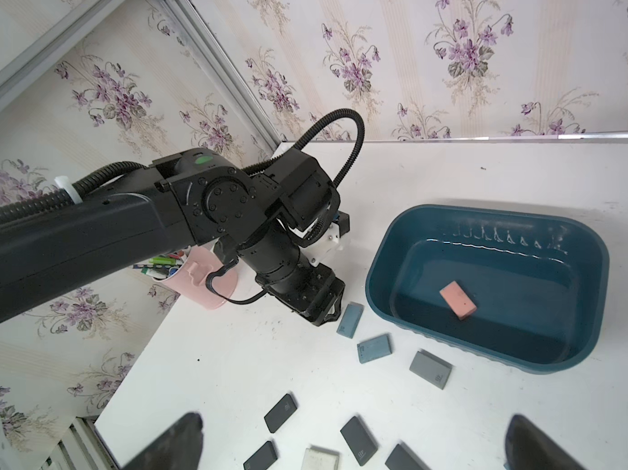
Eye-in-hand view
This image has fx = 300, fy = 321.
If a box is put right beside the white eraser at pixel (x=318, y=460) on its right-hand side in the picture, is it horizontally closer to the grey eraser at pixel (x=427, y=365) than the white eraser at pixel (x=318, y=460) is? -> yes
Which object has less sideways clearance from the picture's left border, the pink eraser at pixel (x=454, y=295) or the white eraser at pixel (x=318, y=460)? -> the white eraser
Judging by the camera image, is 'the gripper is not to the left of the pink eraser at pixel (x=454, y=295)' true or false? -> false
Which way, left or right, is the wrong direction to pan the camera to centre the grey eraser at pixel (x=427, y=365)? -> left
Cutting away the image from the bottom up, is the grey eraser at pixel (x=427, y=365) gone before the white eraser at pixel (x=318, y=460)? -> no
